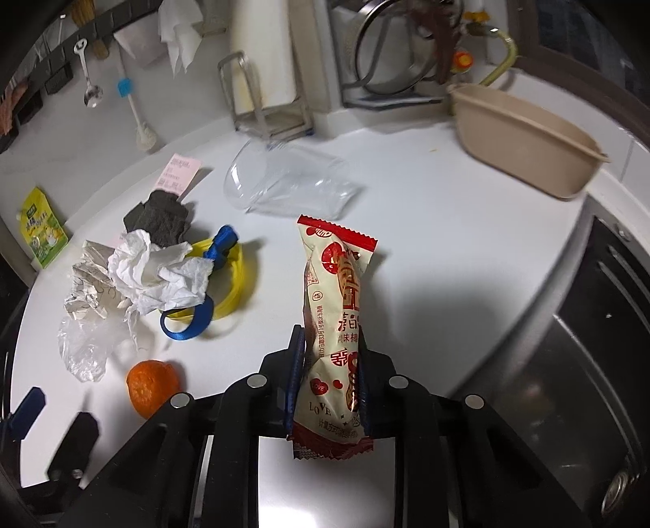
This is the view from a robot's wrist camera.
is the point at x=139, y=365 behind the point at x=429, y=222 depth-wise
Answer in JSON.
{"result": false}
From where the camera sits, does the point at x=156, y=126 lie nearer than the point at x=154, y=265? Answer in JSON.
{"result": false}
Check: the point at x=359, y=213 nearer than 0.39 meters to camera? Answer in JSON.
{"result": true}
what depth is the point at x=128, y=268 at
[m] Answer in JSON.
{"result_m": 0.130}
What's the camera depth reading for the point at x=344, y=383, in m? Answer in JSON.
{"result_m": 0.088}
